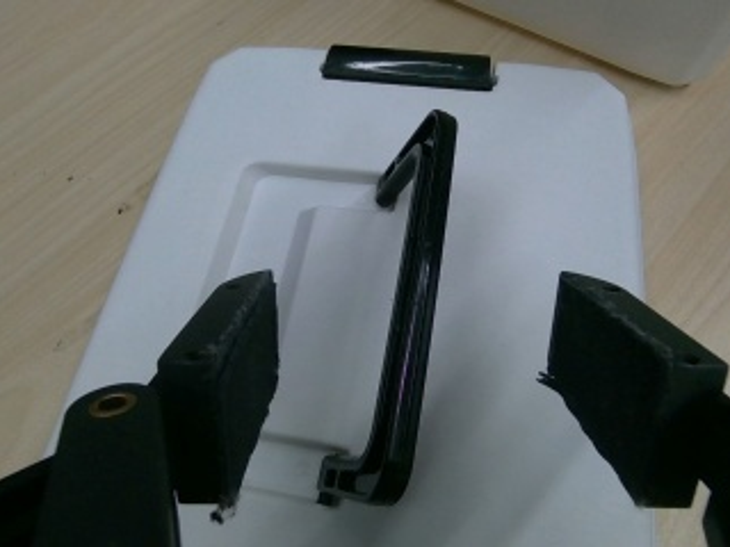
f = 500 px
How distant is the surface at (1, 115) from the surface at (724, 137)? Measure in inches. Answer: Roughly 13.4 in
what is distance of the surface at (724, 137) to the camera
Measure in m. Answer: Roughly 0.207 m
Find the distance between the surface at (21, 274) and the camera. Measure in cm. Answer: Roughly 21.0 cm
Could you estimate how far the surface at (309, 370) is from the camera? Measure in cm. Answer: Roughly 15.6 cm
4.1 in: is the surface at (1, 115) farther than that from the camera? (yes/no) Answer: Yes
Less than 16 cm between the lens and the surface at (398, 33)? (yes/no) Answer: No
